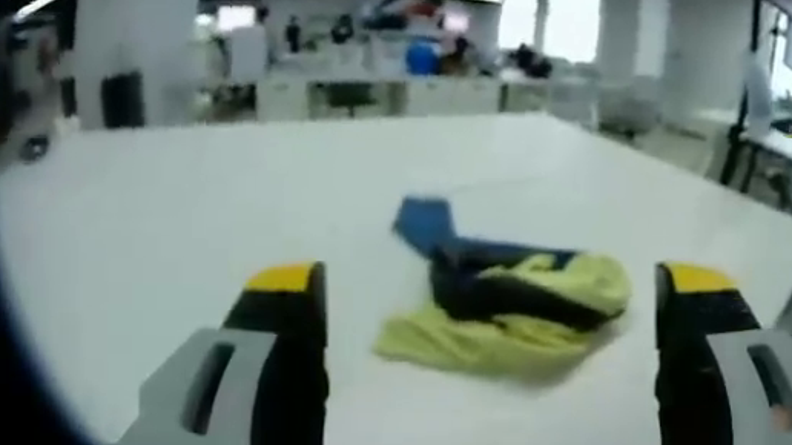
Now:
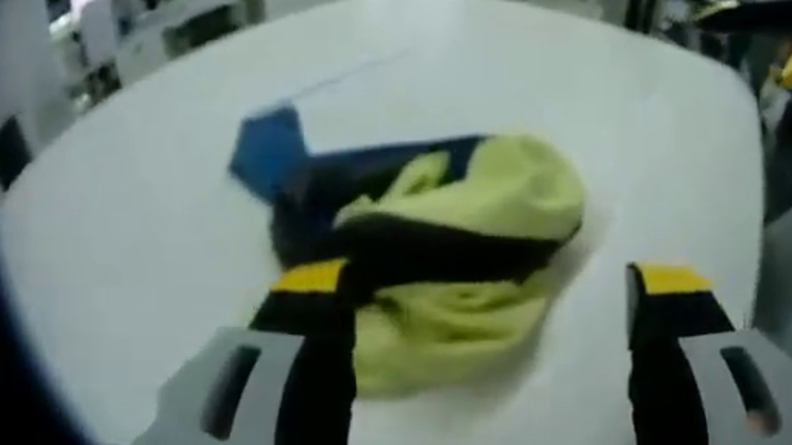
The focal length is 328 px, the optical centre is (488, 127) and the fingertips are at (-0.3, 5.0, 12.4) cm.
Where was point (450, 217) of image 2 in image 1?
[550, 285]
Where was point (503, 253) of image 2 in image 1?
[571, 311]
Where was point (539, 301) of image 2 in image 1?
[585, 345]
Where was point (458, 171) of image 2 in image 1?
[560, 265]
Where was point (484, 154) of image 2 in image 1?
[577, 260]
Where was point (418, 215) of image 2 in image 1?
[530, 281]
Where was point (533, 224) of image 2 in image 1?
[594, 301]
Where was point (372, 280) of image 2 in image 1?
[493, 309]
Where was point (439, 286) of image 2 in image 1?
[531, 319]
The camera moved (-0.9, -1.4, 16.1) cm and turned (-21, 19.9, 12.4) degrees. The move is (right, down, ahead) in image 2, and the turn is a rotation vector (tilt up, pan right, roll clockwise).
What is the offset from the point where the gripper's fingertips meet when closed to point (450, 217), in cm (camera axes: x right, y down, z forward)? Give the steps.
In image 1: (550, 285)
Lens distortion: too large to triangulate
Depth ≈ 17.2 cm
Right of the camera = (x − centre x) × depth ÷ focal length = (450 − 488) × 17.2 ÷ 328 = -2.0 cm
Down from the camera = (y − centre y) × depth ÷ focal length = (217 − 127) × 17.2 ÷ 328 = 4.7 cm
From the fingertips = (right, down, depth) − fingertips = (-2.0, 4.7, 17.2) − (-0.3, 5.0, 12.4) = (-1.7, -0.3, 4.8) cm
Would the fingertips close on that exact spot? no
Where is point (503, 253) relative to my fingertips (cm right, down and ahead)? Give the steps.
In image 1: (571, 311)
Lens distortion: too large to triangulate
Depth ≈ 17.4 cm
Right of the camera ≈ 0.8 cm
Down from the camera ≈ 7.1 cm
From the fingertips = (right, down, depth) − fingertips = (0.8, 7.1, 17.4) − (-0.3, 5.0, 12.4) = (1.1, 2.1, 5.0) cm
Would the fingertips close on that exact spot? no
